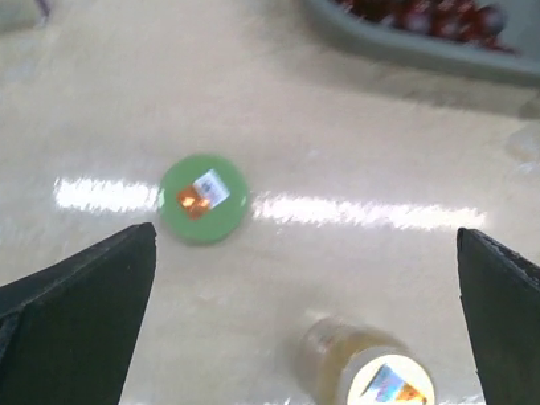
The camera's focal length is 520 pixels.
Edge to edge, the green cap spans 4.8 centimeters.
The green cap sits 28.8 centimeters from the camera.
